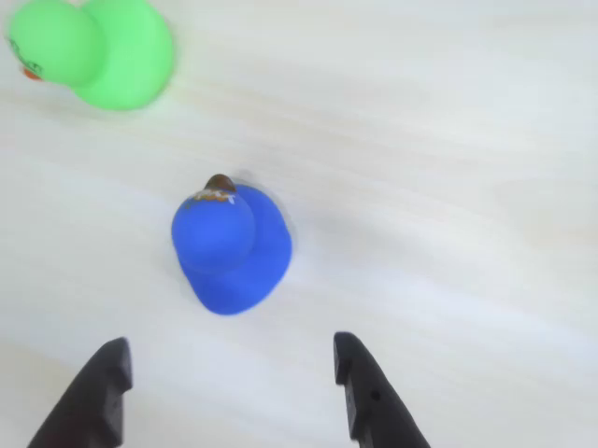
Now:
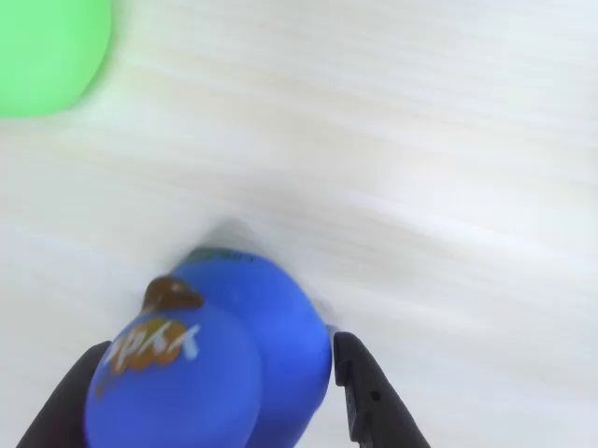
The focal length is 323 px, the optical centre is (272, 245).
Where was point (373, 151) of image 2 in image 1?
[314, 179]
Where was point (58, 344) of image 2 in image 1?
[89, 305]
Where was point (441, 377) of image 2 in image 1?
[357, 330]
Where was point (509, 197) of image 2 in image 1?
[398, 209]
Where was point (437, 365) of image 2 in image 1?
[355, 322]
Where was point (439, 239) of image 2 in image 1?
[355, 235]
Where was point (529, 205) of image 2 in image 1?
[411, 215]
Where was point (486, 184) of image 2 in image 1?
[384, 201]
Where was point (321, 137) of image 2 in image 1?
[282, 169]
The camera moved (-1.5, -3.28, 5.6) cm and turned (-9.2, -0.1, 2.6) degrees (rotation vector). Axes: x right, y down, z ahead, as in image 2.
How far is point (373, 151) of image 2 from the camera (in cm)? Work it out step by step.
Match in image 1: (314, 179)
Lens distortion: small
Without the rotation = (314, 179) rotated by (9.2, 0.1, -2.6) degrees = (312, 121)
Parallax in x = 312 - 373 = -61 px
Pixels from centre = 312 - 272 = 40 px
Depth = (focal length × move right - pixels from centre × move ahead) / parallax = (323 × (-1.5) - 40 × 5.6) / (-61) = (-484.5 - 224) / (-61) = -708.5 / (-61) = 11.6 cm
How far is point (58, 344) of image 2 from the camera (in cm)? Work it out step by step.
Match in image 1: (89, 305)
Lens distortion: small
Without the rotation = (89, 305) rotated by (9.2, 0.1, -2.6) degrees = (95, 260)
Parallax in y = 260 - 344 = -84 px
Pixels from centre = 260 - 245 = 15 px
Depth = (focal length × move down - pixels from centre × move ahead) / parallax = (323 × (-3.28) - 15 × 5.6) / (-84) = (-1059.44 - 84) / (-84) = -1143.44 / (-84) = 13.6 cm
